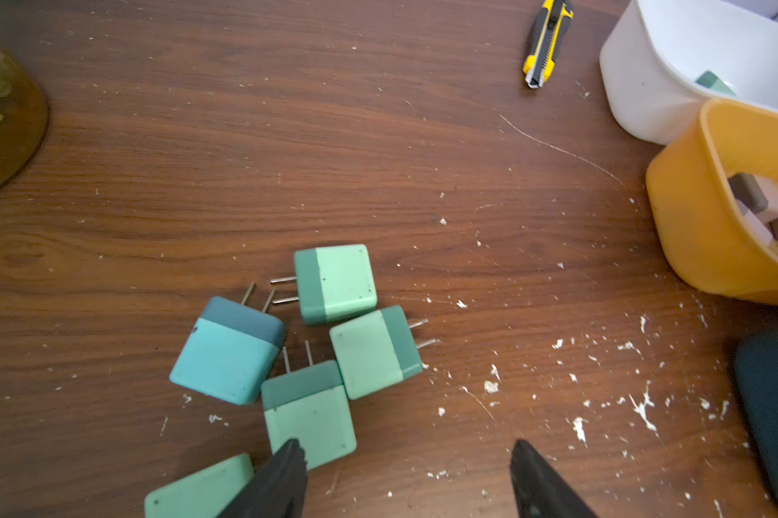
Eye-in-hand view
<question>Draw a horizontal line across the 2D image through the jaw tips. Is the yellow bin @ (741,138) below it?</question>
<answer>No.</answer>
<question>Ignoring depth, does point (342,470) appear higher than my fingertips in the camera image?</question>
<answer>No.</answer>
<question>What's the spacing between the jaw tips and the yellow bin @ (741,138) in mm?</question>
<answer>About 420 mm.</answer>
